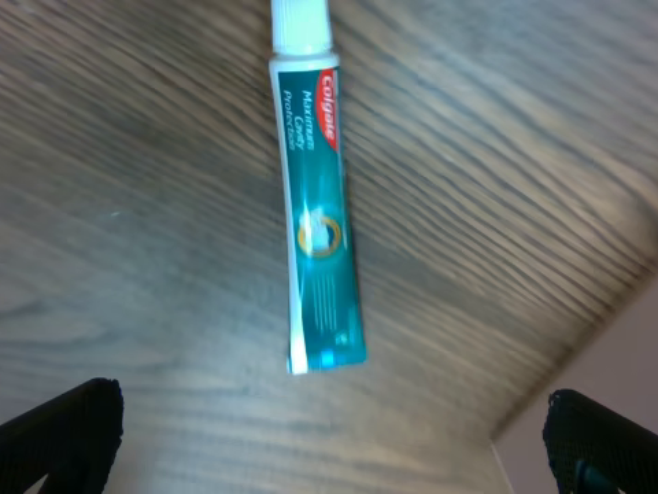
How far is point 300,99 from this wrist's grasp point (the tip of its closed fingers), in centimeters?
8.6

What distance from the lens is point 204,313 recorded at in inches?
7.27

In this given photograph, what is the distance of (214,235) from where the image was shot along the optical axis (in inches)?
6.74

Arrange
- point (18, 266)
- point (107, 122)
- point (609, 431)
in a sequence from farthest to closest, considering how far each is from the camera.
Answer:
1. point (18, 266)
2. point (107, 122)
3. point (609, 431)

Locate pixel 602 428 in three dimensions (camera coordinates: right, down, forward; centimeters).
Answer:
(4.7, 3.1, 7.6)

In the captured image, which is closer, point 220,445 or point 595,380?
point 595,380

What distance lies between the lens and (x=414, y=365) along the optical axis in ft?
0.650

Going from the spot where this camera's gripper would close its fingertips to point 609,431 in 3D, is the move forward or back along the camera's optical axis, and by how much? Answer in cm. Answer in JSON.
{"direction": "back", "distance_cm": 2.1}

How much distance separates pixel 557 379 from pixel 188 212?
0.173 metres

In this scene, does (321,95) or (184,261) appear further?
(184,261)

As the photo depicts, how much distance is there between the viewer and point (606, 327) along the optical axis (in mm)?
184

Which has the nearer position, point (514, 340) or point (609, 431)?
point (609, 431)

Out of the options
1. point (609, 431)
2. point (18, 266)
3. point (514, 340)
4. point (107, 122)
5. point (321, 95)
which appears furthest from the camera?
point (514, 340)

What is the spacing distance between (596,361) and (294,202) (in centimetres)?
13.9

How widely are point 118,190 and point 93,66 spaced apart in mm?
42

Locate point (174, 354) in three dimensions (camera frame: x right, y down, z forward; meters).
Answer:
(-0.067, 0.047, 0.193)

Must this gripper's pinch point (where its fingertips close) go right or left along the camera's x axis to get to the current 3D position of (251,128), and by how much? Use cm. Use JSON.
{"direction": "left", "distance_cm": 2.7}

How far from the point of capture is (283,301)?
183mm

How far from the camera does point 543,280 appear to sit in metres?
0.183

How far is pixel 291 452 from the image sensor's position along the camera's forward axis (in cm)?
21.7

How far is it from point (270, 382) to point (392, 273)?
7.5 cm

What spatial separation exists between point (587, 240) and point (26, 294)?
227 millimetres

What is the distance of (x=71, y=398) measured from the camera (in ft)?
0.264

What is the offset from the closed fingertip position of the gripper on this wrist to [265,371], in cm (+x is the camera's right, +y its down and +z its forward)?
(-2.8, 2.1, 10.2)

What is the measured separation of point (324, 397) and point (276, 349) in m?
0.034

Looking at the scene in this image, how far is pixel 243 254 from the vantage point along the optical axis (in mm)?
175

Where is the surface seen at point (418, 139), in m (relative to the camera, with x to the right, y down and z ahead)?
(0.032, -0.038, 0.159)
